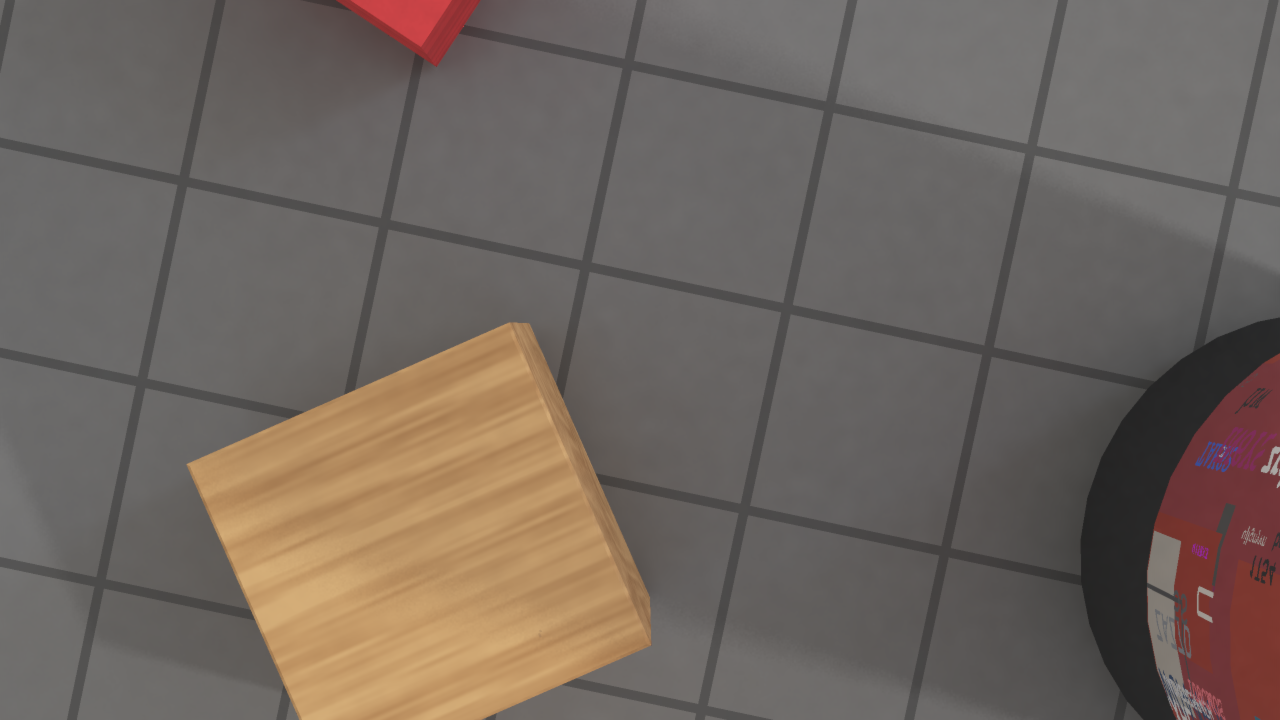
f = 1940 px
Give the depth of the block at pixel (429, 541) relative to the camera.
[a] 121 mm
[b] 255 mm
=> b
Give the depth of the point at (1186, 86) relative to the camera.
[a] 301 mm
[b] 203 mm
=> a
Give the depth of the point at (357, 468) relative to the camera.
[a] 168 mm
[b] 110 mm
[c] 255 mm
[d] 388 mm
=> c
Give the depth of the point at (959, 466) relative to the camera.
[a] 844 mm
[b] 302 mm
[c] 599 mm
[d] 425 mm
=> b
